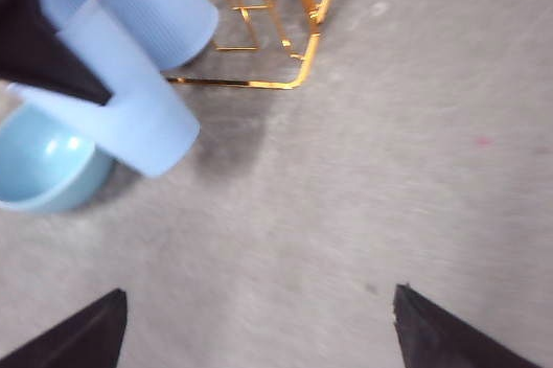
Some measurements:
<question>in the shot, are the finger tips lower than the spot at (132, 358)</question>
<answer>No.</answer>
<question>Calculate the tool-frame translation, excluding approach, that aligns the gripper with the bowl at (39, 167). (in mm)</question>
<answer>Shift 210 mm left and 71 mm down.</answer>
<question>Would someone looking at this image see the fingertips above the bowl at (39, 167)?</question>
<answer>No.</answer>
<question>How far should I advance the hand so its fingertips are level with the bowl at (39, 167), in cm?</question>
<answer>The bowl at (39, 167): 32.3 cm.</answer>
